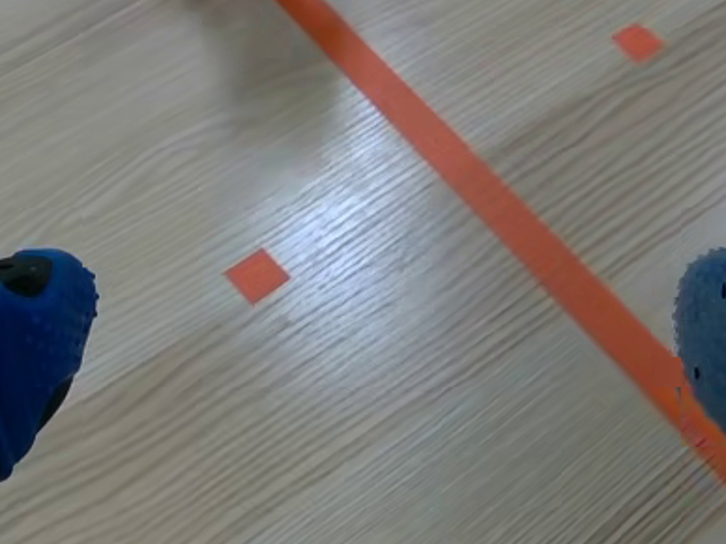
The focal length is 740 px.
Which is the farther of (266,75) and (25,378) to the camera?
(266,75)

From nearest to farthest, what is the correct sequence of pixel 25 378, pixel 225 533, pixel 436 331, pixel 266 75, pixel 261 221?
pixel 25 378 < pixel 225 533 < pixel 436 331 < pixel 261 221 < pixel 266 75

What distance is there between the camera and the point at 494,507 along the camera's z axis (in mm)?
263

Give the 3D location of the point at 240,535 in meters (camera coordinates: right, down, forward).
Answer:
(-0.044, 0.094, 0.262)

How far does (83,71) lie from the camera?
35.5cm

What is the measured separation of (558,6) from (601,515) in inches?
9.34

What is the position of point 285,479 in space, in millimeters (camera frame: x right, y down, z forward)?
(-29, 76, 269)

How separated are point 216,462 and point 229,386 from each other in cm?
2.9

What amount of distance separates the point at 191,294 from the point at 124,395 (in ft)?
0.158

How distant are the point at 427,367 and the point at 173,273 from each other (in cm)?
11.2

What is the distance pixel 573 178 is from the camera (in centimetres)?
31.9

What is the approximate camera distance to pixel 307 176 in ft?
1.064

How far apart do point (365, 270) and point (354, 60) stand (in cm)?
11.1

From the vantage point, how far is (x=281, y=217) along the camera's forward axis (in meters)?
0.316

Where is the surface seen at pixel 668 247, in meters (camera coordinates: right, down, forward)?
(0.124, -0.010, 0.304)

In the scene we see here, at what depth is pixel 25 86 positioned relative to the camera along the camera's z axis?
0.352m

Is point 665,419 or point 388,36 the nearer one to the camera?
point 665,419

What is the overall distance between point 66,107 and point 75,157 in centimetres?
3.1

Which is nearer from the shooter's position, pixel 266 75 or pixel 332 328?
pixel 332 328

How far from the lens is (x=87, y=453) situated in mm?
276

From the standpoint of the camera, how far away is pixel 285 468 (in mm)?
271

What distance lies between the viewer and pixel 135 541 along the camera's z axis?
26.2 centimetres

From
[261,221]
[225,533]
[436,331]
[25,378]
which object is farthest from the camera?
[261,221]
